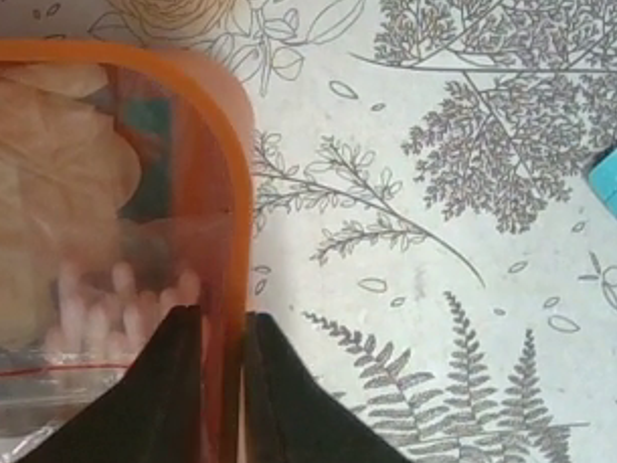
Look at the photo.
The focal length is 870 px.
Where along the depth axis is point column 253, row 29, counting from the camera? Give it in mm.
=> Roughly 248 millimetres.
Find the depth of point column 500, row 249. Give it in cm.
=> Roughly 26.7 centimetres.
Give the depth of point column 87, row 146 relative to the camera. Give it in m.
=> Roughly 0.231 metres.
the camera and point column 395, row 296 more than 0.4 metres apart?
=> Nope.
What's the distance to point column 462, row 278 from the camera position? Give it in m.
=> Roughly 0.268 metres.
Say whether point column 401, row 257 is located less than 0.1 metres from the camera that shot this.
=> Nope.
